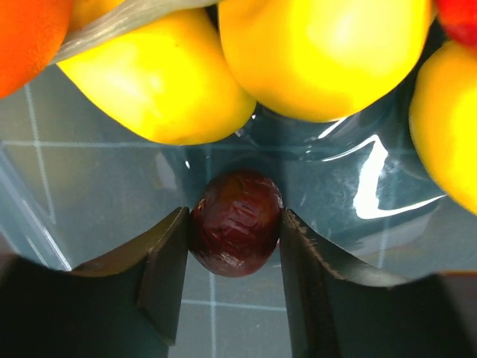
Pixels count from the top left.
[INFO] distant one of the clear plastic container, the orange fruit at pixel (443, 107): clear plastic container
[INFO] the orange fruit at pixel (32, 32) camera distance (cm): 7
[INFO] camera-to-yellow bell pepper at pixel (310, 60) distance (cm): 8
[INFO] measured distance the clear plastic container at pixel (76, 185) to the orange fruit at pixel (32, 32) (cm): 13
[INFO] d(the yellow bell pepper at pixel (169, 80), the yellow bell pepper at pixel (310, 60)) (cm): 5
